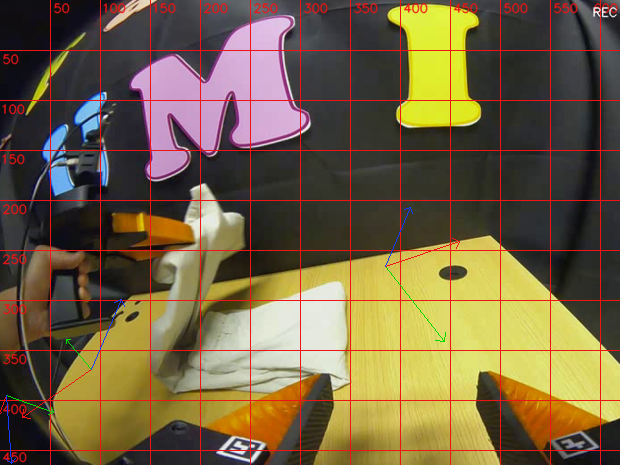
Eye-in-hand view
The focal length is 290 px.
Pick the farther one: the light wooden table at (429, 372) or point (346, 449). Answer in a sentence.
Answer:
Between the light wooden table at (429, 372) and point (346, 449), the more distant from the lens is the light wooden table at (429, 372).
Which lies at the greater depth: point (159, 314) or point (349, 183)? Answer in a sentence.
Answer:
Of point (159, 314) and point (349, 183), the more remote from the camera is point (159, 314).
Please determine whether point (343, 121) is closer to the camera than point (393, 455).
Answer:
No
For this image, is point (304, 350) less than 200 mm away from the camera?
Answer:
No
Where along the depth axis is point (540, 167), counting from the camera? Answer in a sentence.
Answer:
Point (540, 167) lies at roughly 445 mm from the camera.
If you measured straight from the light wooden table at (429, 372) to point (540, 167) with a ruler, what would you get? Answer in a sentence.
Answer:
The actual distance between the light wooden table at (429, 372) and point (540, 167) is close to 521 mm.
